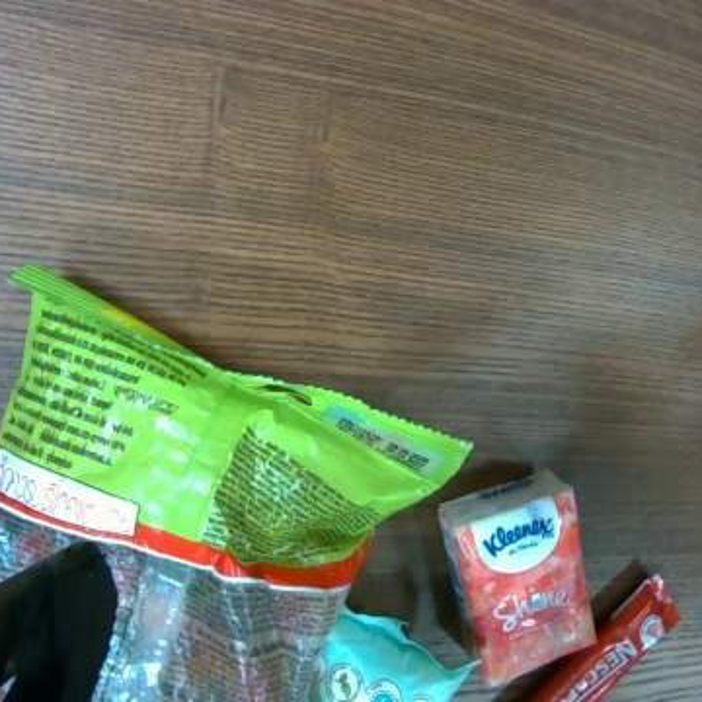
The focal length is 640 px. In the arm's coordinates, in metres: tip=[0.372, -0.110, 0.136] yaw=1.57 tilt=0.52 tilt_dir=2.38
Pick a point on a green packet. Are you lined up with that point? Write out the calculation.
Green packet: pixel (227, 468)
Going straight down, the gripper lands at: (298, 430)
Gap right in the image ≈ -0.022 m
Gap up in the image ≈ -0.009 m
Image right, in the arm's axes = (cos(yaw), sin(yaw)) = (cos(1.57), sin(1.57)) = (0.001, 1.000)
Image up, in the arm's axes = (-sin(yaw), cos(yaw)) = (-1.000, 0.001)
Move = gap right * image right + gap up * image up = -0.022 * (0.001, 1.000) + (-0.009) * (-1.000, 0.001) = (0.009, -0.022) m
Goal = tip + move = (0.372, -0.110) + (0.009, -0.022) = (0.381, -0.132) m
Distance to move = sqrt(0.009^2 + (-0.022)^2) = 0.024 m
Lined up (within 0.02 m)? 0.024 >= 0.02, so no
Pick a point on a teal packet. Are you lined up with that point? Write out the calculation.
Teal packet: pixel (375, 669)
Going straight down, the gripper lands at: (298, 430)
Gap right in the image ≈ 0.030 m
Gap up in the image ≈ -0.095 m
Image right, in the arm's axes = (cos(yaw), sin(yaw)) = (cos(1.57), sin(1.57)) = (0.001, 1.000)
Image up, in the arm's axes = (-sin(yaw), cos(yaw)) = (-1.000, 0.001)
Move = gap right * image right + gap up * image up = 0.030 * (0.001, 1.000) + (-0.095) * (-1.000, 0.001) = (0.095, 0.030) m
Goal = tip + move = (0.372, -0.110) + (0.095, 0.030) = (0.467, -0.080) m
Distance to move = sqrt(0.095^2 + 0.030^2) = 0.100 m
Lined up (within 0.02 m)? 0.100 >= 0.02, so no
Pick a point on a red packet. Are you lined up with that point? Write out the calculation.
Red packet: pixel (509, 525)
Going straight down, the gripper lands at: (298, 430)
Gap right in the image ≈ 0.082 m
Gap up in the image ≈ -0.046 m
Image right, in the arm's axes = (cos(yaw), sin(yaw)) = (cos(1.57), sin(1.57)) = (0.001, 1.000)
Image up, in the arm's axes = (-sin(yaw), cos(yaw)) = (-1.000, 0.001)
Move = gap right * image right + gap up * image up = 0.082 * (0.001, 1.000) + (-0.046) * (-1.000, 0.001) = (0.046, 0.082) m
Goal = tip + move = (0.372, -0.110) + (0.046, 0.082) = (0.418, -0.028) m
Distance to move = sqrt(0.046^2 + 0.082^2) = 0.094 m
Lined up (within 0.02 m)? 0.094 >= 0.02, so no
